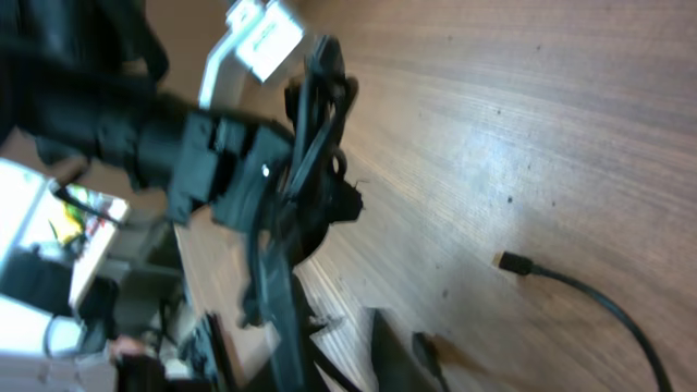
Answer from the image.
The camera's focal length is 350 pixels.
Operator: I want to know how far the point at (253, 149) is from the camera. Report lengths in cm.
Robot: 19.3cm.
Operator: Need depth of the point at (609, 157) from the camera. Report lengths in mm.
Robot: 265mm.
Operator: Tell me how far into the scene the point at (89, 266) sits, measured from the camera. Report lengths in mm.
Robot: 1858mm.
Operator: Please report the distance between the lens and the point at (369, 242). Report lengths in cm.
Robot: 40.7cm.
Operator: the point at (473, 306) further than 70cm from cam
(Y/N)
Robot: N.
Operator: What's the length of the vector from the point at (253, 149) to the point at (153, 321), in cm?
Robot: 271.2cm.
